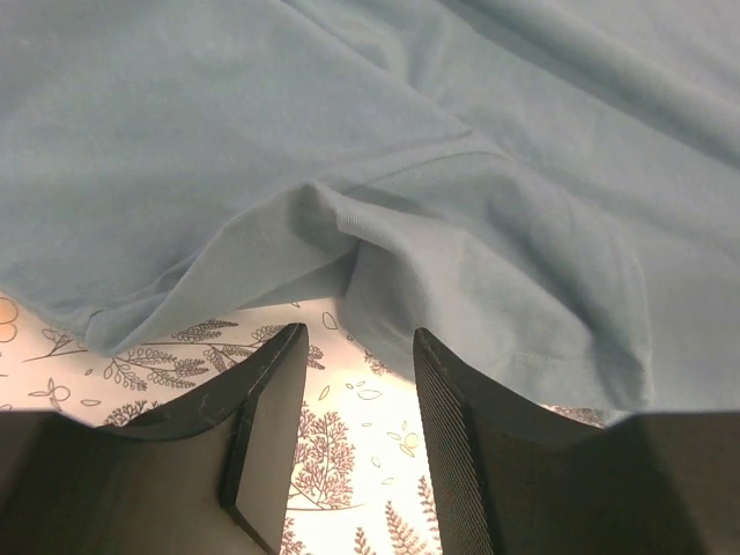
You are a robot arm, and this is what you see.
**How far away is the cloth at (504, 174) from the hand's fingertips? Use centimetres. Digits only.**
9.7

